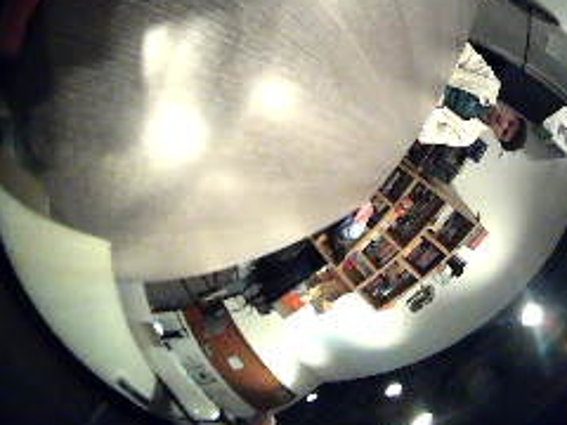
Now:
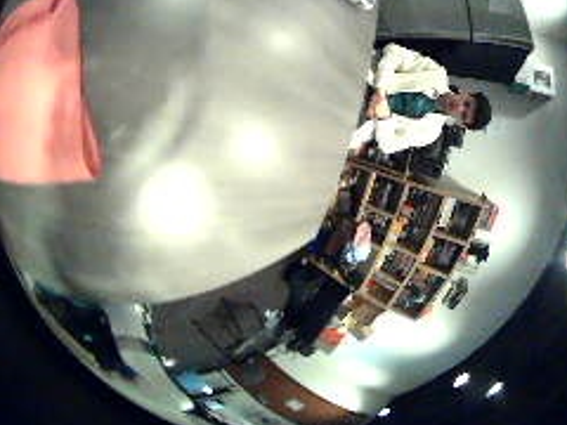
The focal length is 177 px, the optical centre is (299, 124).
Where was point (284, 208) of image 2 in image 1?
[378, 165]
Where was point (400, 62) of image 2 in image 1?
[466, 59]
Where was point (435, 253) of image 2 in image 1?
[418, 253]
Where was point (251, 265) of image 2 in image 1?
[319, 225]
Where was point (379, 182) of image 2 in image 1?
hidden
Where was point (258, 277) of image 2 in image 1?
hidden
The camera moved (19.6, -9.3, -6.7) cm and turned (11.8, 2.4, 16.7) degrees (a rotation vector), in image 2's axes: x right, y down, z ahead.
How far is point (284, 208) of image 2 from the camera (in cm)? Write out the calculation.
Same point in image 1: (378, 165)
Lens distortion: too large to triangulate
Depth by eye ≈ 37.2 cm
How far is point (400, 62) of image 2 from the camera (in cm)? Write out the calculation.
Same point in image 1: (466, 59)
Lens distortion: too large to triangulate
Depth by eye ≈ 85.7 cm
